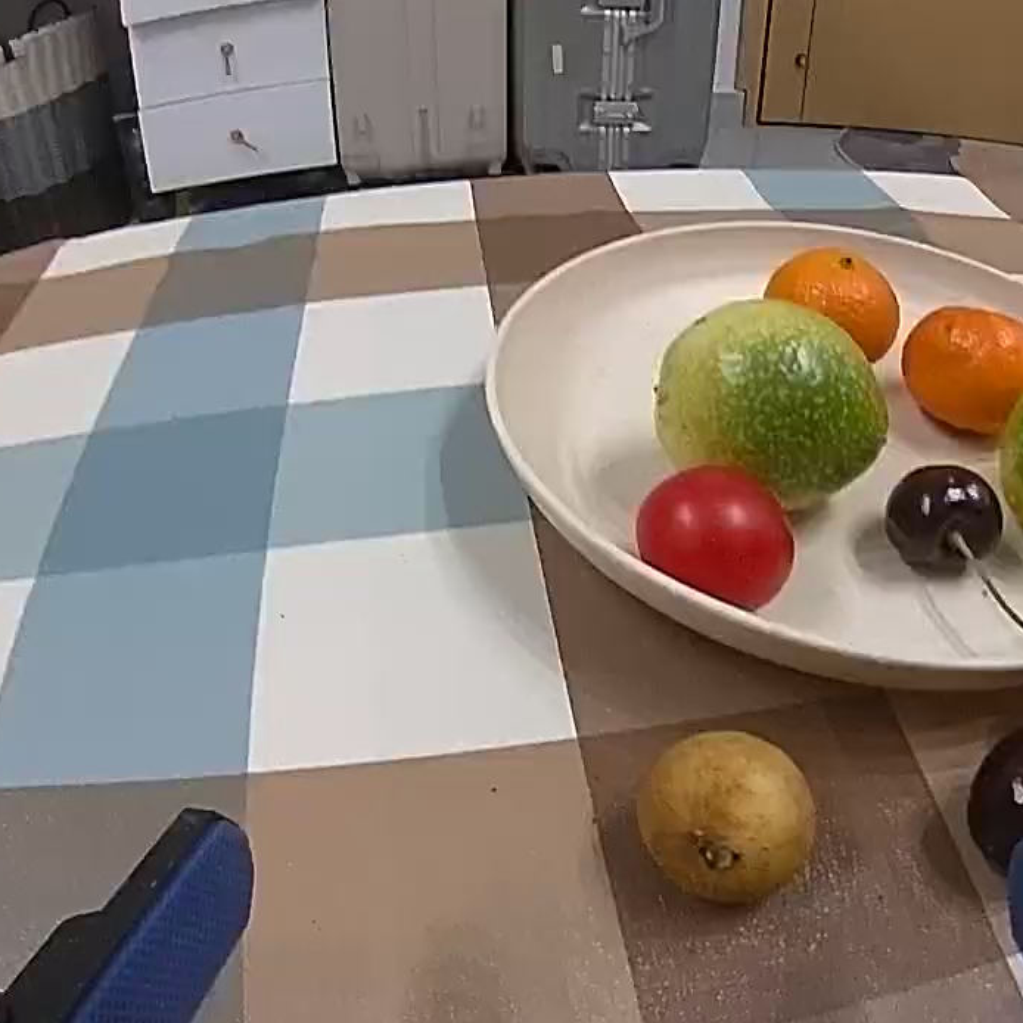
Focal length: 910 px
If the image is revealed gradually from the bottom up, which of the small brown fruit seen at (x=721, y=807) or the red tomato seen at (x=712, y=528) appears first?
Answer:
the small brown fruit
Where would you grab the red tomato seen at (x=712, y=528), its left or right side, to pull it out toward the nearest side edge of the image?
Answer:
right
